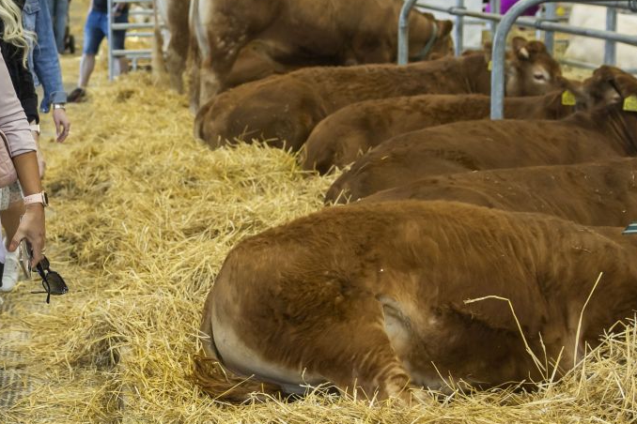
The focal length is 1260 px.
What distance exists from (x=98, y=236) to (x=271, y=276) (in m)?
3.31

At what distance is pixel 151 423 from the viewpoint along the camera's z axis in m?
4.11

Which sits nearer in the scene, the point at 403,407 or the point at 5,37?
the point at 403,407

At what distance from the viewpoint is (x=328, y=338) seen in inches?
164

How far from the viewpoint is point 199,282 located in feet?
18.5

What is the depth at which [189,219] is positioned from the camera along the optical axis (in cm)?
693

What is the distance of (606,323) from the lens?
14.7 ft

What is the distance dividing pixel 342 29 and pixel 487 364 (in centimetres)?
825

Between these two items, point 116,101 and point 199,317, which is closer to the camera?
point 199,317

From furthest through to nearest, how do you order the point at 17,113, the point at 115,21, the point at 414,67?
the point at 115,21 > the point at 414,67 > the point at 17,113

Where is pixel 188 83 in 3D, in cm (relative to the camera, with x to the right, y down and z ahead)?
(-135, -133, 1308)

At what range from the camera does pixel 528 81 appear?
9.21m

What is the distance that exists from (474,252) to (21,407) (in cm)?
193

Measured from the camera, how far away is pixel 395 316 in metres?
4.30

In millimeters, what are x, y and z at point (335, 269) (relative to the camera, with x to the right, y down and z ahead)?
(59, 196, 4256)

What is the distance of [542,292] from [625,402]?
708 mm

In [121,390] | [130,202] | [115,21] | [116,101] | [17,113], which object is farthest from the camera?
[115,21]

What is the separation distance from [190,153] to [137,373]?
15.4ft

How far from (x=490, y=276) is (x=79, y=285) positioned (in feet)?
9.65

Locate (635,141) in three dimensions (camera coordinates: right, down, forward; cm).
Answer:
(180, -40, 717)

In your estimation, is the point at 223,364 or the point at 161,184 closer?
the point at 223,364

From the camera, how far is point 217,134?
9.44 metres

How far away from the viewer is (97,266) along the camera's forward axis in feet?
22.9
